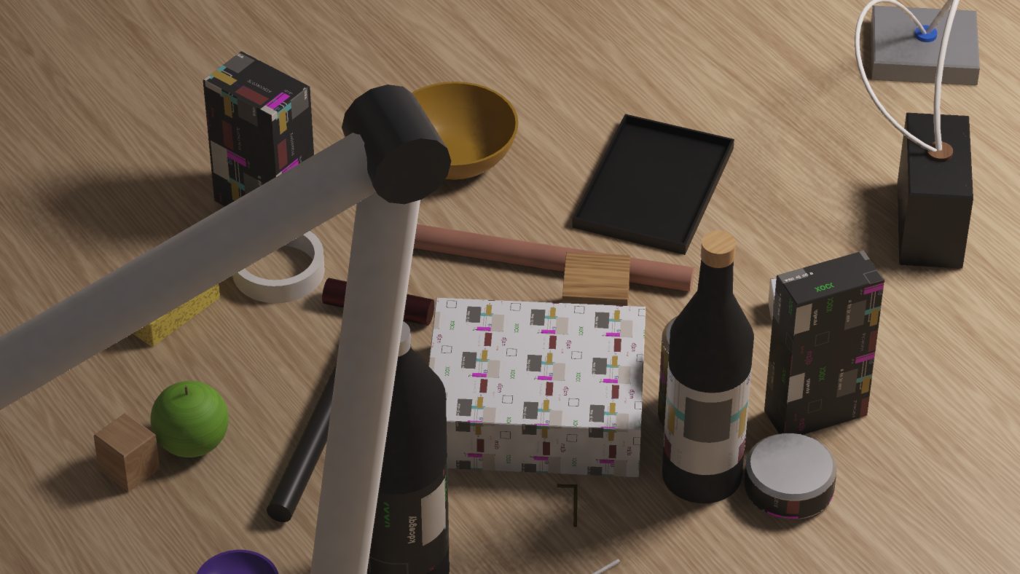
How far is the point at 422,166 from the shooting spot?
2040 mm

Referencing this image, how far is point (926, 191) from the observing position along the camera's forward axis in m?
2.848

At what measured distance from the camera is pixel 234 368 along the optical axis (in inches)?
110.59

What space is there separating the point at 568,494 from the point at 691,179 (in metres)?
0.462

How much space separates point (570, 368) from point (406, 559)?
282 mm

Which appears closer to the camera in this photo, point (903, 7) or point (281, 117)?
point (281, 117)

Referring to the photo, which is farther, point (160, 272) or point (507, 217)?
point (507, 217)

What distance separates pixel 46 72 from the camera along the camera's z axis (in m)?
3.136

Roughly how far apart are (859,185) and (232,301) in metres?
0.671

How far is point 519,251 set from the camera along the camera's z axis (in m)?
2.898

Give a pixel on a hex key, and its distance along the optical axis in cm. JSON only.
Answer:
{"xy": [575, 500], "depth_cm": 268.0}

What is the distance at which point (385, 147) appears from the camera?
2.022 meters

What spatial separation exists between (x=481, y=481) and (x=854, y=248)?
500 mm

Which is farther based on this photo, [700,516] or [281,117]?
[281,117]

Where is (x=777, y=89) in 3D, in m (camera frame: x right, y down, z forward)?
(0.293, -0.215, 3.116)

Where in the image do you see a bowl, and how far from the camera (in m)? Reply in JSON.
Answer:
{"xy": [470, 124], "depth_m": 3.056}

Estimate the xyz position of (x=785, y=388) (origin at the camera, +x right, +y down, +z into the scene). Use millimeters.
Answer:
(261, 96, 2696)

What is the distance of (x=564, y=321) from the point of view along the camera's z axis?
9.063 ft

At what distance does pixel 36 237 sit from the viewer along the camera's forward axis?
115.93 inches
